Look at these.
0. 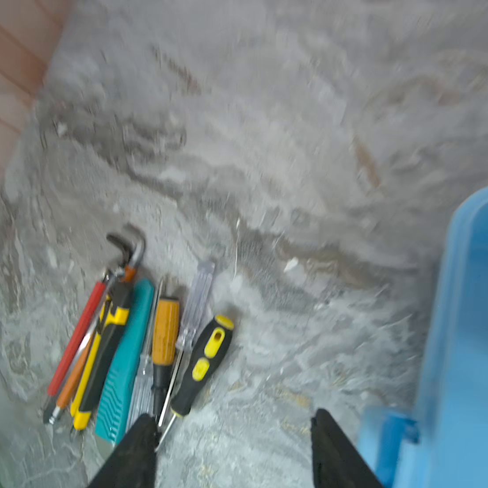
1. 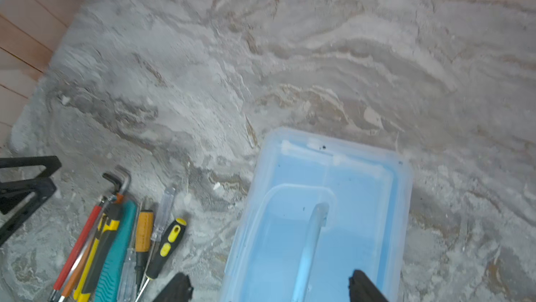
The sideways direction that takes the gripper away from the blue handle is right.
